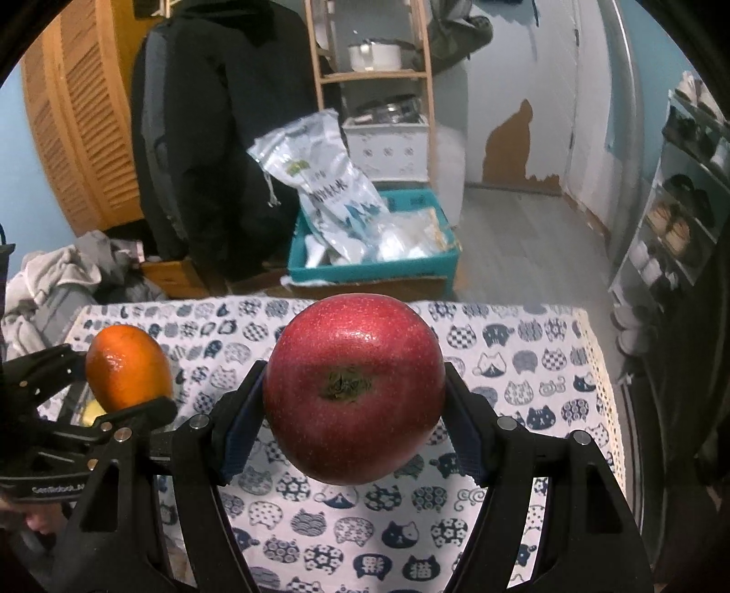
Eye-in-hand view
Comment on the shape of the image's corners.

Dark and rounded off, like a wide-angle lens.

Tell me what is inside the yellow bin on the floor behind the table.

The bin is teal rather than yellow, and it holds plastic bags.

Estimate the camera's range to the tabletop near (x=524, y=356). A rough figure will do.

roughly 13 inches

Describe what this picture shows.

A black gripper holds a round red fruit above a table covered with a cat-patterned cloth, while another gripper at the left holds an orange fruit, in a room with hanging dark clothes, shelves and a shoe rack.

